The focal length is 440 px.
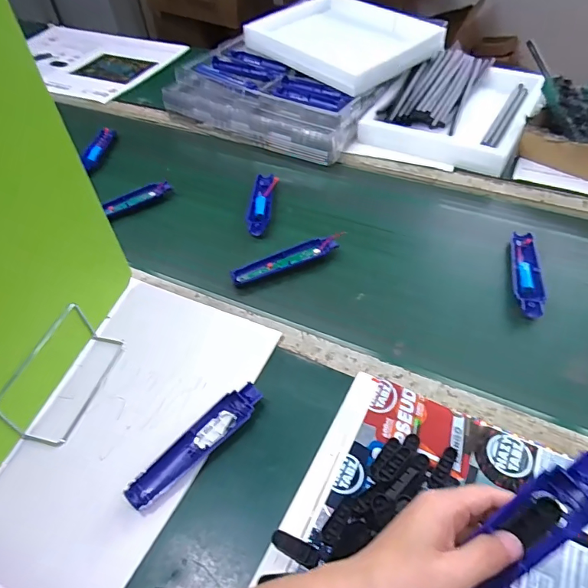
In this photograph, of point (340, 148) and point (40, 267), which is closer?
point (40, 267)

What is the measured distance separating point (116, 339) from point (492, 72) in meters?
0.953

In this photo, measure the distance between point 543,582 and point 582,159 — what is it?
0.645 metres

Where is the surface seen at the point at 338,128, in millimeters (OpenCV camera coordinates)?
(85, -319, 839)

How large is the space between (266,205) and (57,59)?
38.36 inches

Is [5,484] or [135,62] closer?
[5,484]

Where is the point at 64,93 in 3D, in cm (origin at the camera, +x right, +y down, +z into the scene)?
(-58.9, -51.4, 112.0)

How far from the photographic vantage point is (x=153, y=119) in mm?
1031

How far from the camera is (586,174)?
735 millimetres

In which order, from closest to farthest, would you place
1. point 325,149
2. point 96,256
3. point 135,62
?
point 96,256, point 325,149, point 135,62

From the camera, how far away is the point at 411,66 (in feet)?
3.090

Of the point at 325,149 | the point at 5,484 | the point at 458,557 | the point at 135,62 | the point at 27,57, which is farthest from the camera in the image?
the point at 135,62

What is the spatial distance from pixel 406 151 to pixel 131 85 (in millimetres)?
781

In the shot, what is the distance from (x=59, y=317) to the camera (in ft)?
1.693

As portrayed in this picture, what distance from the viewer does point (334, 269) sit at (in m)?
0.663

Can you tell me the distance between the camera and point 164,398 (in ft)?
1.731

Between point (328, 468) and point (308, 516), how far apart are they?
0.166 feet

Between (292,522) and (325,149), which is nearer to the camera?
(292,522)

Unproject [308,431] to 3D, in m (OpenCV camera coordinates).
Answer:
(0.017, 0.155, 0.493)

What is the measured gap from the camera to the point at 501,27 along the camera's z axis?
199.8cm

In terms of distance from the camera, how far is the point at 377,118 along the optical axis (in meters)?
0.878

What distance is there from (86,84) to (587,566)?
1.398 m

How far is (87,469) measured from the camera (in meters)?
0.476
